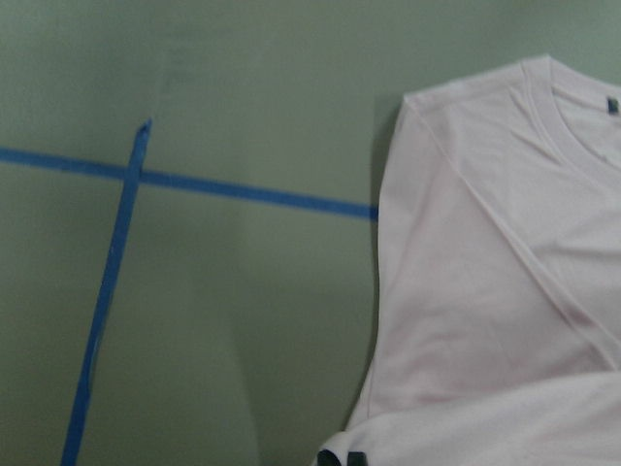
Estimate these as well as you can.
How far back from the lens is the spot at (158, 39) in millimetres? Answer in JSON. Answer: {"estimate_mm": 339}
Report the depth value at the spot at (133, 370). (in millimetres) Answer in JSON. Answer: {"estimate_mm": 295}
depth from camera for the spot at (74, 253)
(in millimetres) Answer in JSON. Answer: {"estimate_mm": 307}
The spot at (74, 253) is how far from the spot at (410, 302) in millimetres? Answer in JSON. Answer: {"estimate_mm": 231}
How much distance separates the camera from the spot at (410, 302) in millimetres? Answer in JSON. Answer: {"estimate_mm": 307}
